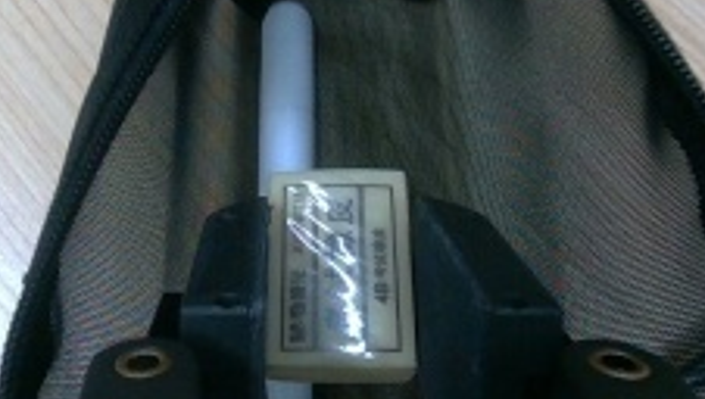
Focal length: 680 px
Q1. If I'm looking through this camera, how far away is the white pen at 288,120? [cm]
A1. 15.9 centimetres or so.

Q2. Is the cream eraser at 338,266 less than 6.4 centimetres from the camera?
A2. no

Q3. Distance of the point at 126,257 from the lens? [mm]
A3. It's about 153 millimetres away.

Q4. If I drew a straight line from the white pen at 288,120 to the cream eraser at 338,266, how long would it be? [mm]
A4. Estimated: 61 millimetres.

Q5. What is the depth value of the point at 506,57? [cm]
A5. About 17.7 centimetres.

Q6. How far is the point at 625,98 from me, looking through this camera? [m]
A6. 0.176 metres.

